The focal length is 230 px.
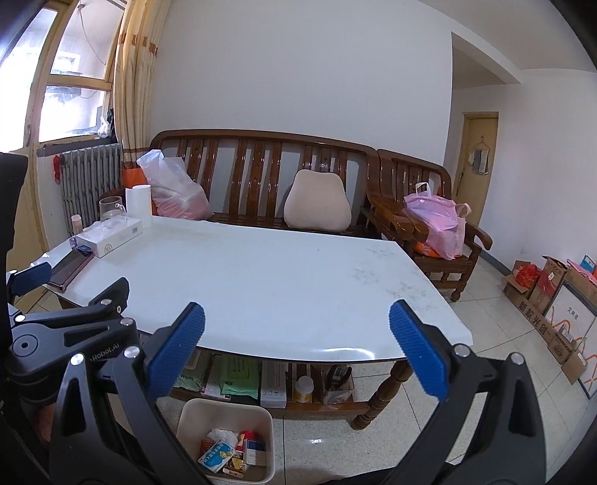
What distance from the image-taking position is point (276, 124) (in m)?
1.439

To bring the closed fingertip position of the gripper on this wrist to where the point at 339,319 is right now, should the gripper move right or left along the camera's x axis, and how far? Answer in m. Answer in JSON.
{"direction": "right", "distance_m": 0.068}

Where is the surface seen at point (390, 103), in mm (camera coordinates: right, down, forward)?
(676, -1014, 1389)

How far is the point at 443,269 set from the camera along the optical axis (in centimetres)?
113.6

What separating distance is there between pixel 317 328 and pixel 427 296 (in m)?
0.283

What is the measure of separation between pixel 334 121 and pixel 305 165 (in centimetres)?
39.0

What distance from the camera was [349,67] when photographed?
1282 mm

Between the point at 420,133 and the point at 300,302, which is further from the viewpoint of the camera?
the point at 420,133

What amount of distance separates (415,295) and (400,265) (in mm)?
150

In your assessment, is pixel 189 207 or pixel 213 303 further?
pixel 189 207

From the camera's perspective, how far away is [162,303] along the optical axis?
0.339 meters

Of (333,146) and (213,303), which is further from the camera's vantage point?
(333,146)

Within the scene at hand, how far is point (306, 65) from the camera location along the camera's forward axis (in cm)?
127.3

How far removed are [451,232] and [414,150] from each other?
828 mm

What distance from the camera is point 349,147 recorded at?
57.82 inches

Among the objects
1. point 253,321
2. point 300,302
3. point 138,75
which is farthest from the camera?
point 138,75

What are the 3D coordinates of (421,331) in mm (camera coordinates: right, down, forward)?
(52, 39, 82)

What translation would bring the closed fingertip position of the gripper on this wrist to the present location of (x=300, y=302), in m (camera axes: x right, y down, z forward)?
(0.001, 0.078, 0.278)

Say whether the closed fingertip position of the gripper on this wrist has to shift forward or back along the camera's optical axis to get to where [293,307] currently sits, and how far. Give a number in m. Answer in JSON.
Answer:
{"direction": "forward", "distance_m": 0.262}

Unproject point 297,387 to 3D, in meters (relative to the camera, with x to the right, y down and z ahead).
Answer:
(-0.003, 0.373, 0.495)

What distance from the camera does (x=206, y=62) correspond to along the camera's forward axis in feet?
3.942

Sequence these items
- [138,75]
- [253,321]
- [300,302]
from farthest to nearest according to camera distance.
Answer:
[138,75] > [300,302] > [253,321]

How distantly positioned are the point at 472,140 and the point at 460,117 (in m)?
0.447

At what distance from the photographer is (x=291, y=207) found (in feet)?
4.396

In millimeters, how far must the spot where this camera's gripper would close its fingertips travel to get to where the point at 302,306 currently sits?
279

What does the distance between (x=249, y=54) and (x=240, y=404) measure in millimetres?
1898

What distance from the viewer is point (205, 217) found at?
1292 millimetres
